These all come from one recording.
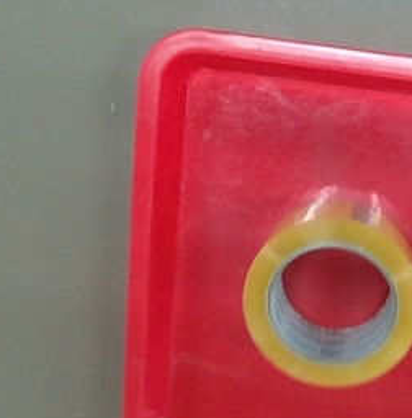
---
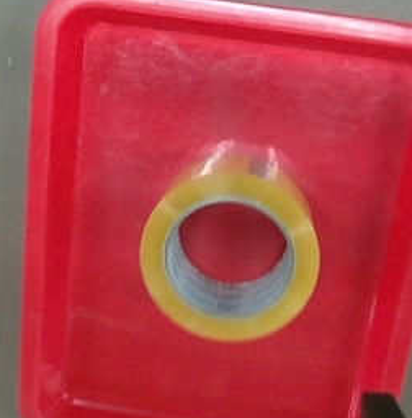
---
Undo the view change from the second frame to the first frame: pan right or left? right
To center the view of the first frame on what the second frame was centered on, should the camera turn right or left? right
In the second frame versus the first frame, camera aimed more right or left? right
